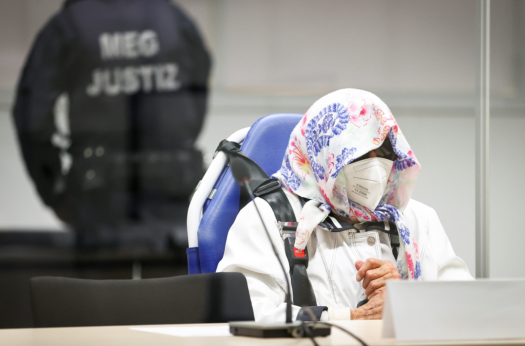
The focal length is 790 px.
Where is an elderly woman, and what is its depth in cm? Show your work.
Pixel: (340, 194)
Edge pixels: (298, 317), (387, 107)
Size in the image = √((387 − 298)² + (317 − 107)²) = 228 px
Actual size ≈ 47.0 cm
Depth = focal length × actual size ÷ size in the image = 790 × 47.0 ÷ 228 = 162.9 cm
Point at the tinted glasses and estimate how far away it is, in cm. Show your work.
Pixel: (381, 151)
Edge pixels: (352, 161), (393, 148)
Size in the image = √((393 − 352)² + (161 − 148)²) = 43 px
Actual size ≈ 8.9 cm
Depth = focal length × actual size ÷ size in the image = 790 × 8.9 ÷ 43 = 163.5 cm
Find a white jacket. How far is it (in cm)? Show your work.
Pixel: (328, 258)
Edge pixels: (219, 264), (452, 249)
Size in the image = √((452 − 219)² + (264 − 249)²) = 233 px
Actual size ≈ 47.4 cm
Depth = focal length × actual size ÷ size in the image = 790 × 47.4 ÷ 233 = 160.7 cm
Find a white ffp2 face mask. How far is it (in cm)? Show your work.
Pixel: (367, 180)
Edge pixels: (356, 202), (379, 157)
Size in the image = √((379 − 356)² + (202 − 157)²) = 51 px
Actual size ≈ 10.4 cm
Depth = focal length × actual size ÷ size in the image = 790 × 10.4 ÷ 51 = 161.1 cm
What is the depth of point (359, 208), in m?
1.637
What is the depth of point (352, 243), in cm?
163.5
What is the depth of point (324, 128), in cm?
165.9
